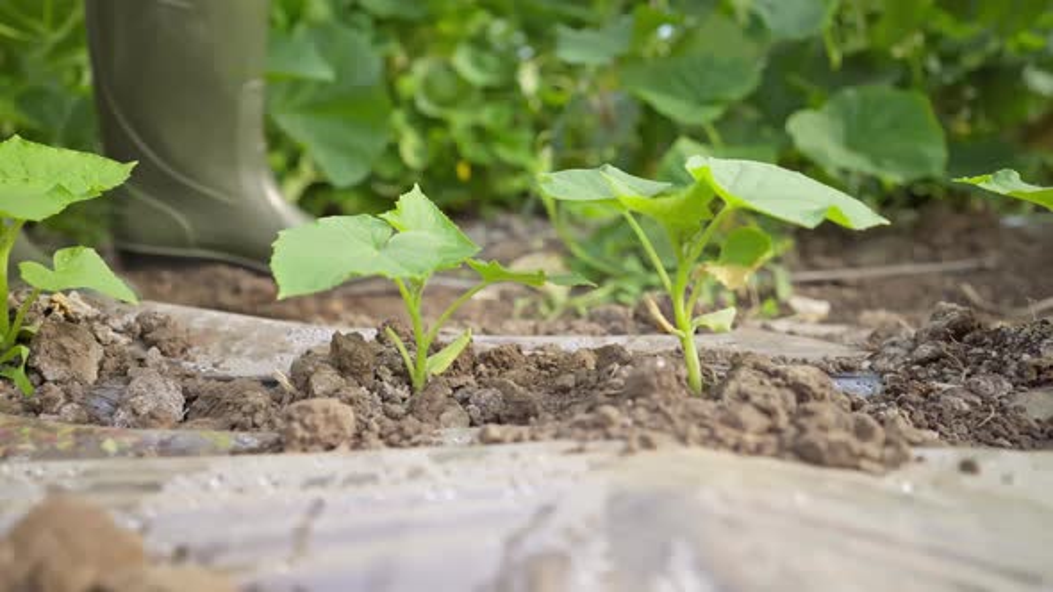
Query: Teleop here, how wide is the green stem at (686, 323) so I can set the jaws? Use inches.
Result: Approximately 0.3 inches
Query: Quick one: the small sprout at (707, 229) or the green leaf at (368, 246), which is bigger?
Result: The small sprout
Query: How long would the green stem at (686, 323) be if I held it up to a ruler? Use inches.
Result: Approximately 2.7 inches
Query: What length does the soil clod at (318, 425) have? Use inches.
Result: Approximately 1.4 inches
